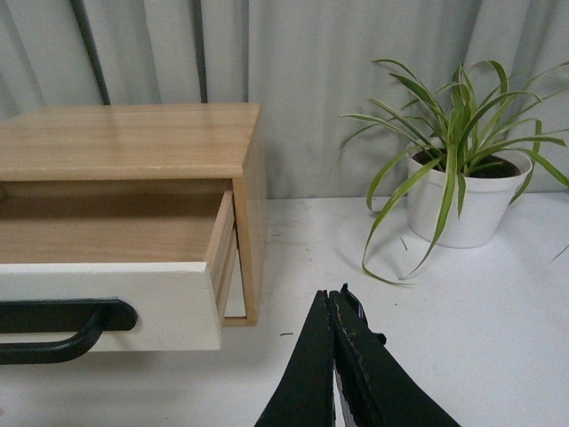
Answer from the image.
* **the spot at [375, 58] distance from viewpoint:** 575 mm.
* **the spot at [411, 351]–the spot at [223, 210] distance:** 275 mm.
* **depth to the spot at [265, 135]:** 659 mm.
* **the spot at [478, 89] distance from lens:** 584 mm.
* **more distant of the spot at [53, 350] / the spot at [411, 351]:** The spot at [411, 351].
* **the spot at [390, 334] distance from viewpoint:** 432 mm.
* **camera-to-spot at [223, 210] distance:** 315 mm.
